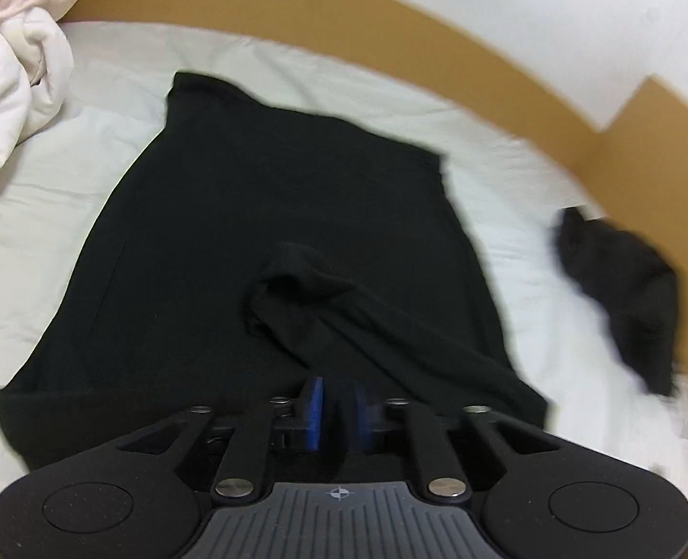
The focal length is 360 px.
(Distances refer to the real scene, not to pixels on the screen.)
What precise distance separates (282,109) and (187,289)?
343 millimetres

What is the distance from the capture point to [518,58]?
0.791 metres

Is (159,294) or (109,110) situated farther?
(109,110)

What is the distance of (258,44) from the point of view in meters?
0.659

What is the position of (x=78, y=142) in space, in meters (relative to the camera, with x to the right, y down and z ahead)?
(-0.312, -0.166, 0.318)

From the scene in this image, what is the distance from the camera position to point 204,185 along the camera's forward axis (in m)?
0.344

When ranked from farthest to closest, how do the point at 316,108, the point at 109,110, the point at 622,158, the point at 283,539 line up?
the point at 622,158 > the point at 316,108 > the point at 109,110 > the point at 283,539

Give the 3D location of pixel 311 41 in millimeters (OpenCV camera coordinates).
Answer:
(-73, -560, 709)

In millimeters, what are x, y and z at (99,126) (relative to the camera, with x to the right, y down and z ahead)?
(-304, -196, 345)

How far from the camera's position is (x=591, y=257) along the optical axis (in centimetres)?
53.4

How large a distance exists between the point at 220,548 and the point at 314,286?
0.831ft

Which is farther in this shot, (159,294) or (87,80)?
(87,80)

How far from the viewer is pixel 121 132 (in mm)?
354

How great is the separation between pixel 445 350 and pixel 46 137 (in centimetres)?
51.5

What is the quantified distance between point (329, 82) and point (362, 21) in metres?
0.227

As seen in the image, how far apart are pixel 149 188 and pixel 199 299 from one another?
0.459 ft

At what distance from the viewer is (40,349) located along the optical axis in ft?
0.613

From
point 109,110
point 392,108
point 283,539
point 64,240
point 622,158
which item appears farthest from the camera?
point 622,158

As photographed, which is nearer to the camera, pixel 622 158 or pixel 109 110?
pixel 109 110

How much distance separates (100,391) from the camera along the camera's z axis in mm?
194

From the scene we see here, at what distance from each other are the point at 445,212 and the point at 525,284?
0.162m

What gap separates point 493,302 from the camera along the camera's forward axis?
1.329ft

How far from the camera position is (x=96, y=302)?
232mm
